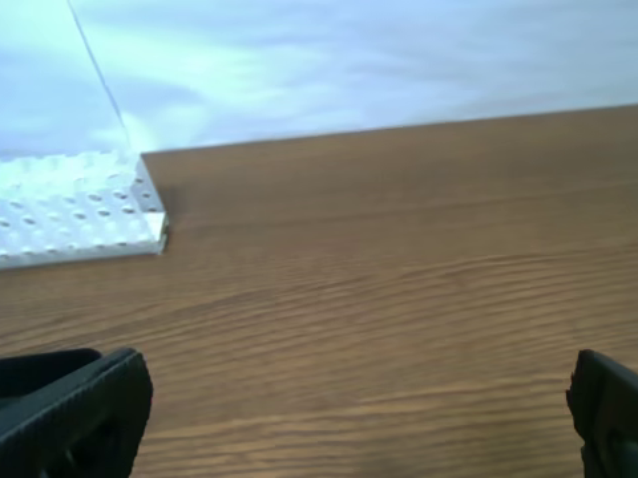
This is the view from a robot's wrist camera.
How far to the left or right of where the gripper is pointing is the rack at (x=48, y=210)?
(1) right: 301 mm
(2) left: 301 mm
(2) left: 301 mm
Quick check: fingertips to the rack at (x=48, y=210), along the approach axis, how far?
(1) 257 mm
(2) 514 mm
(1) 257 mm
